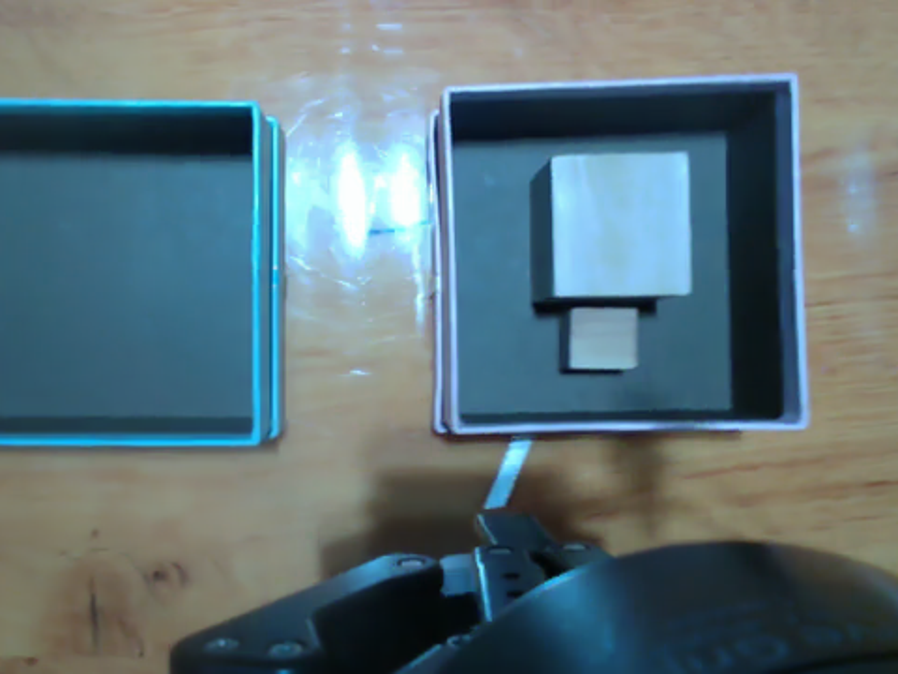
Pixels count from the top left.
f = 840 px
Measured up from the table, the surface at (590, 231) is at 6.7 centimeters.
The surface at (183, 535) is 0.0 centimeters above the table.
